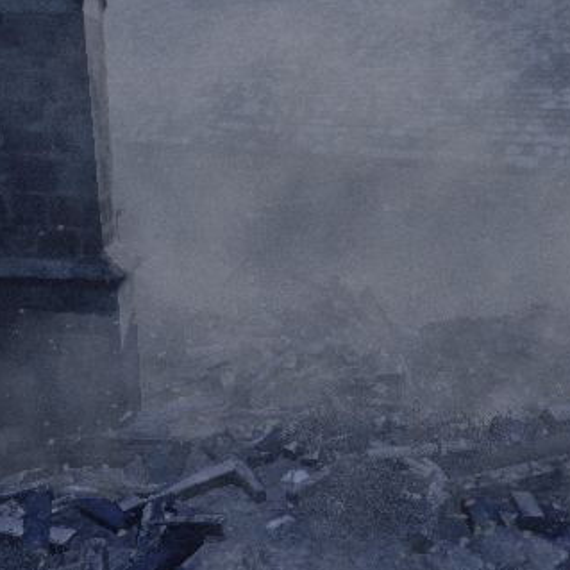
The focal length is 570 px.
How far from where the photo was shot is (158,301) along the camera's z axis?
1090 cm

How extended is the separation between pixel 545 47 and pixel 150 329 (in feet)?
36.7

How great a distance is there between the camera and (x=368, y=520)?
5514 mm

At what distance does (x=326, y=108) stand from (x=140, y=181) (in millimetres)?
6109

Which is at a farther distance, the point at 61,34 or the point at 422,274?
the point at 422,274

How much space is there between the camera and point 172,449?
6.48 m

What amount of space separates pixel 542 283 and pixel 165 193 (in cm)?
1062

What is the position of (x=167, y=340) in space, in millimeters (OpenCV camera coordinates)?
(-1981, 953, 9518)

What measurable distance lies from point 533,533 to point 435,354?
3870mm

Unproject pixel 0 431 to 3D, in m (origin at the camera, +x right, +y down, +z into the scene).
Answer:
(-3.16, 1.64, 6.21)

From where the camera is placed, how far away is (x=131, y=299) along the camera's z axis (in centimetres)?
625

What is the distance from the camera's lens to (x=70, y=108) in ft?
17.5

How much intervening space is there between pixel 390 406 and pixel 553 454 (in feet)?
6.27

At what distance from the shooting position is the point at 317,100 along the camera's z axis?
15.5m

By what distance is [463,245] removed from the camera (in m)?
13.3

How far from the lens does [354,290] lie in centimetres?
1200

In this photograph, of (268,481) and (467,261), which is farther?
(467,261)

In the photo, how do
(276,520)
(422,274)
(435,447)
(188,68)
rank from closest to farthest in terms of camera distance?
(276,520), (435,447), (422,274), (188,68)

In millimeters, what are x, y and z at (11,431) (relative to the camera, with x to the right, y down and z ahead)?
(-3033, 1637, 6207)

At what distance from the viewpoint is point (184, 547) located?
16.3 ft

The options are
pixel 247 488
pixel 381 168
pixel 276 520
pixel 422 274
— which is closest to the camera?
pixel 276 520

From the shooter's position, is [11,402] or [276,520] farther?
[11,402]

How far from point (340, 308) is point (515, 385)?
4.30 metres
